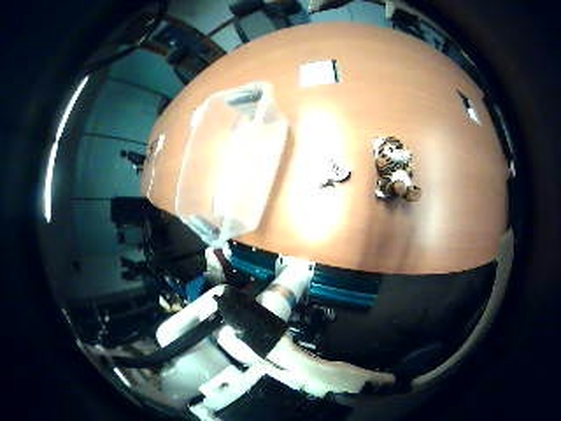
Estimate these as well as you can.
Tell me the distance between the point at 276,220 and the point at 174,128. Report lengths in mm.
1292 mm.
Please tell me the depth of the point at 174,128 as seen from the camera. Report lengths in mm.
885 mm.
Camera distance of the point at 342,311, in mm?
360 mm.
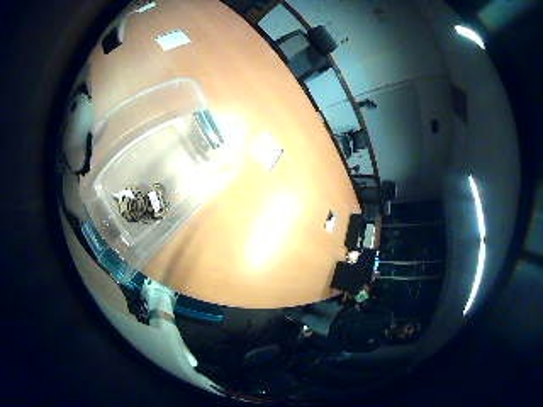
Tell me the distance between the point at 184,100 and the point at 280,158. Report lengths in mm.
514 mm.
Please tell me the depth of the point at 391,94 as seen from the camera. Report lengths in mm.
1710 mm.
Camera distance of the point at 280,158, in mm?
689 mm.
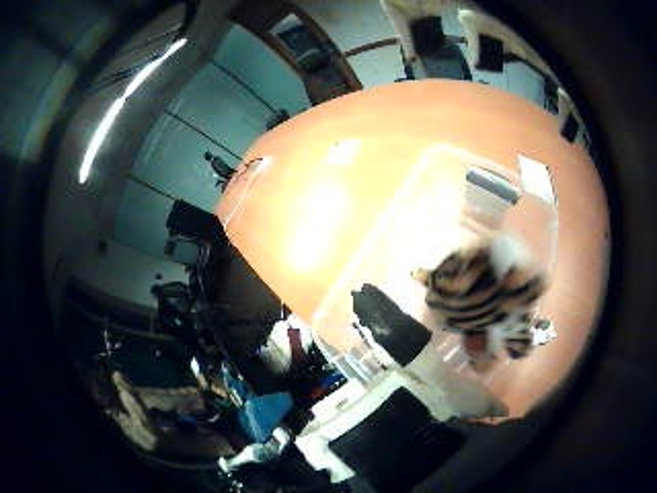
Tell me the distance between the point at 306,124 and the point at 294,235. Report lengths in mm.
1006 mm.
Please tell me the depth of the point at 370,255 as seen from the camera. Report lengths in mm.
272 mm.
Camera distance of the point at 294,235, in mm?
656 mm.
